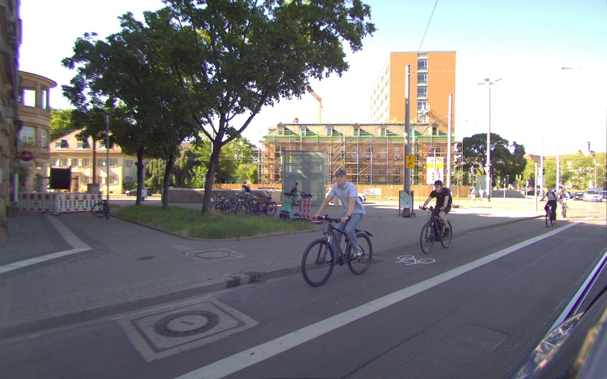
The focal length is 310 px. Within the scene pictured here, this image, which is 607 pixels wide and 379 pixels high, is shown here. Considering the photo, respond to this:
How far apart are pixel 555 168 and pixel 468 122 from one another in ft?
208

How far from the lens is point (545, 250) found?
25.6 ft

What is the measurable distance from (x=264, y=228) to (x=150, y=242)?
3.14 metres

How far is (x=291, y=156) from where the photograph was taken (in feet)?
80.0

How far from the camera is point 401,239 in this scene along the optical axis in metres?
9.13

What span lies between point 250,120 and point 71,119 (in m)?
16.5

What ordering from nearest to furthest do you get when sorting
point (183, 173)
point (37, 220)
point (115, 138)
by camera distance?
1. point (37, 220)
2. point (115, 138)
3. point (183, 173)

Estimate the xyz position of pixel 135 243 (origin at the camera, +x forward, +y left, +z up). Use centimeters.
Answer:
(746, 389, -131)

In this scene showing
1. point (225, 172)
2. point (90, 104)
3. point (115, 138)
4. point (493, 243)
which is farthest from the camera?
point (225, 172)

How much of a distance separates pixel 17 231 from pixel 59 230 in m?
0.99

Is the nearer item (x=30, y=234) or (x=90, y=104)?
(x=30, y=234)

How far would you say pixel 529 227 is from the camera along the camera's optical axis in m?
12.7

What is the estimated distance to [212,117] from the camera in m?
15.2

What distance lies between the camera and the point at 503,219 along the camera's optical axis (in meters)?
14.5

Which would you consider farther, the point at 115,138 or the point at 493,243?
the point at 115,138

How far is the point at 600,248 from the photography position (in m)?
7.97

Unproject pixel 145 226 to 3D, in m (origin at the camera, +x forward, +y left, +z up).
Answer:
(11.43, 5.59, -1.42)

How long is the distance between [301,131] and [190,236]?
2148 inches

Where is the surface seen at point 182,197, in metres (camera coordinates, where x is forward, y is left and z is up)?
(29.12, 10.81, -1.02)

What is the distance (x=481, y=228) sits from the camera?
39.5ft

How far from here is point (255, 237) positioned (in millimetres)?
8798

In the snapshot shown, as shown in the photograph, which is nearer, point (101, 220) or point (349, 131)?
point (101, 220)

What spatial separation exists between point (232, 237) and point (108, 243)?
2.88 meters
